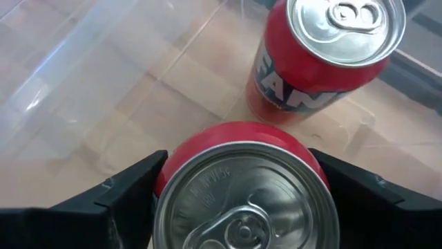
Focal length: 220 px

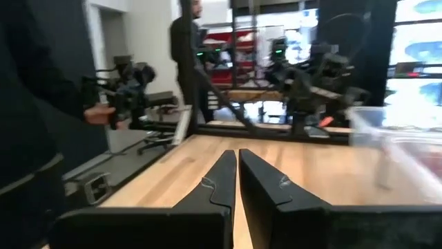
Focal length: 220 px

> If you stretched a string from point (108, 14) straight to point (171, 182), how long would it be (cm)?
321.3
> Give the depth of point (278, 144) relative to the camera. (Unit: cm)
65.3
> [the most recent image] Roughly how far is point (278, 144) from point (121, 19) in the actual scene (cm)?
323.5
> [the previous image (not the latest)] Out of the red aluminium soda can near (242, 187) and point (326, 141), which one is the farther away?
point (326, 141)
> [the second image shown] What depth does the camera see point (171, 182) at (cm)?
48.0
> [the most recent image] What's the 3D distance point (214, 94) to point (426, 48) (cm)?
271.7
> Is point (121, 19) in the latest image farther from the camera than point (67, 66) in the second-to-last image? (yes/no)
yes
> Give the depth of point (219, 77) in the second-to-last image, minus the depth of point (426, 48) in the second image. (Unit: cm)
-204.9
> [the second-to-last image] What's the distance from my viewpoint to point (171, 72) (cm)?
23.1
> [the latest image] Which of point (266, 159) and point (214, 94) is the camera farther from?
point (214, 94)
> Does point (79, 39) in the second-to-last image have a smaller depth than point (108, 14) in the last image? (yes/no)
yes
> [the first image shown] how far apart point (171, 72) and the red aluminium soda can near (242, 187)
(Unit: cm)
18.1
